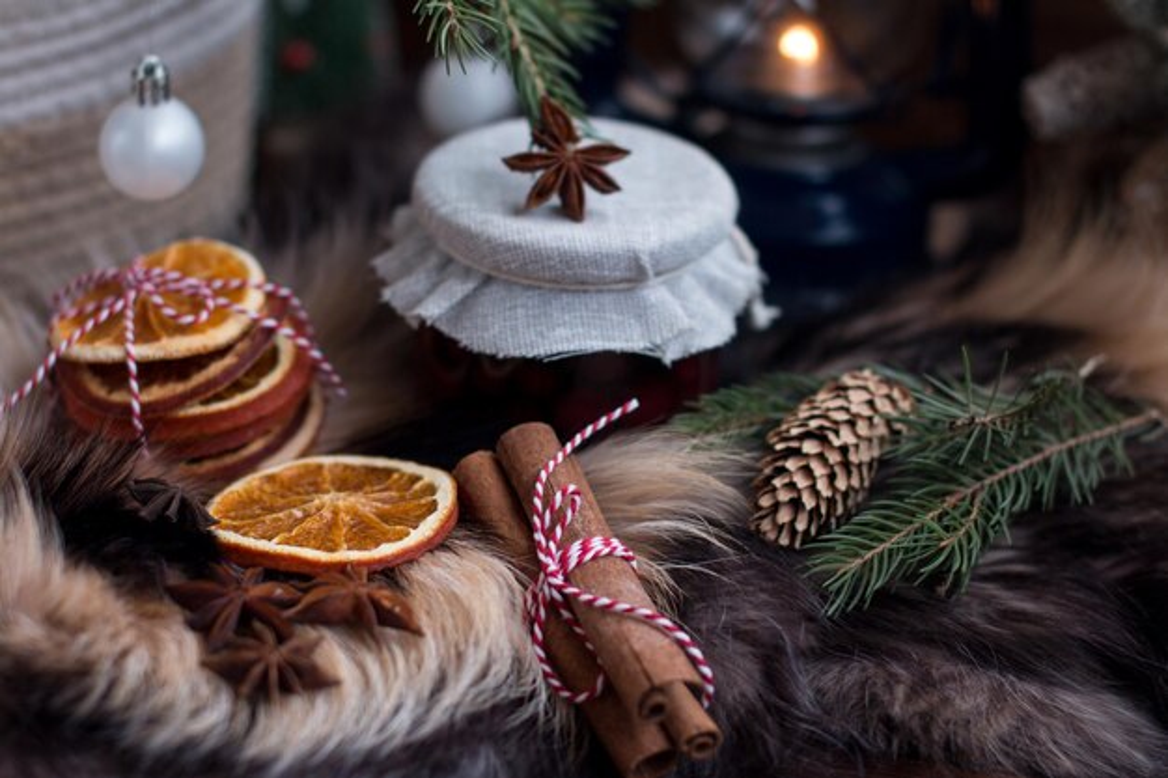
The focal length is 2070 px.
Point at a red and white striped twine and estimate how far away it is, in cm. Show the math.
Position in the image: (575, 556)
Endpoints: (549, 459), (601, 691)
Apparent size = sqrt((601 - 549)**2 + (691 - 459)**2) = 238 px
Real size ~ 5.7 cm
Distance from the camera = focal length * real size / apparent size = 2070 * 5.7 / 238 = 49.6 cm
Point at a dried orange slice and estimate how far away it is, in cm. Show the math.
Position in the image: (334, 514)
Endpoints: (213, 528), (456, 504)
Apparent size = sqrt((456 - 213)**2 + (528 - 504)**2) = 244 px
Real size ~ 6.1 cm
Distance from the camera = focal length * real size / apparent size = 2070 * 6.1 / 244 = 51.8 cm
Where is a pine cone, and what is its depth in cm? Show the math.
Position in the image: (825, 456)
Endpoints: (765, 538), (883, 379)
Apparent size = sqrt((883 - 765)**2 + (538 - 379)**2) = 198 px
Real size ~ 5.1 cm
Distance from the camera = focal length * real size / apparent size = 2070 * 5.1 / 198 = 53.3 cm
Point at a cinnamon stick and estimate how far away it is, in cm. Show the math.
Position in the image: (612, 577)
Endpoints: (519, 428), (698, 752)
Apparent size = sqrt((698 - 519)**2 + (752 - 428)**2) = 370 px
Real size ~ 8.5 cm
Distance from the camera = focal length * real size / apparent size = 2070 * 8.5 / 370 = 47.6 cm
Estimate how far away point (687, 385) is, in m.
0.57
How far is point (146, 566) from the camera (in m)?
0.50
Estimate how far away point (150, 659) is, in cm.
47.2
